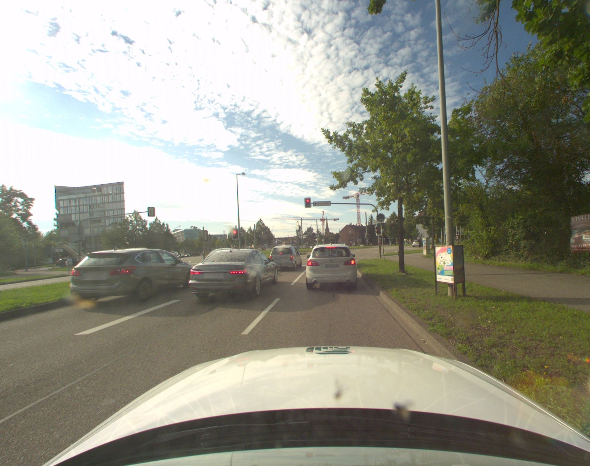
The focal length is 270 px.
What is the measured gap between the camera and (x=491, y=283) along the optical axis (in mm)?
7348

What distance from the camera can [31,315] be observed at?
7.34m

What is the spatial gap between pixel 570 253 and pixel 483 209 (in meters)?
7.72

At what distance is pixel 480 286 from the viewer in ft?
22.4

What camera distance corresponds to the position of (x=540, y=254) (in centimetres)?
936

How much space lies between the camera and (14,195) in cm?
5846

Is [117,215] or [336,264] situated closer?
[336,264]

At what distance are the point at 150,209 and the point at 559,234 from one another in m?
31.9

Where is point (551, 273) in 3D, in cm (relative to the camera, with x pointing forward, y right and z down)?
(786, 836, 129)

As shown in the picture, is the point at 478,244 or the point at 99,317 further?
the point at 478,244

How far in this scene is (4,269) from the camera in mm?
35067

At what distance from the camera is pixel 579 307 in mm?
4281

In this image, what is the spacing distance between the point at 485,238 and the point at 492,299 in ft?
28.0

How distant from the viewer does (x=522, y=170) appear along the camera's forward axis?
9.03 meters

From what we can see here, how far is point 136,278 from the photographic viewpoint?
8.20 metres

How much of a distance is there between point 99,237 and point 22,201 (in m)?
14.0

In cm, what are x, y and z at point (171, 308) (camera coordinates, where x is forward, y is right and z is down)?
(735, -313, 194)

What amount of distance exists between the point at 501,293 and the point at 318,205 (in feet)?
70.2

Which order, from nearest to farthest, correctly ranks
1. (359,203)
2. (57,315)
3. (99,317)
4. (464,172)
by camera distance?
(99,317)
(57,315)
(464,172)
(359,203)

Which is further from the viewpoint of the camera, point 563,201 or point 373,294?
point 563,201

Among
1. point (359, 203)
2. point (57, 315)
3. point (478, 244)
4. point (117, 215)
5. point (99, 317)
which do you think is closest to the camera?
point (99, 317)

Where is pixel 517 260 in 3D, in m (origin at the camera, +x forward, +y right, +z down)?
(10.50, 9.50, 1.14)

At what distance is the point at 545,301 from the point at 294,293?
250 inches
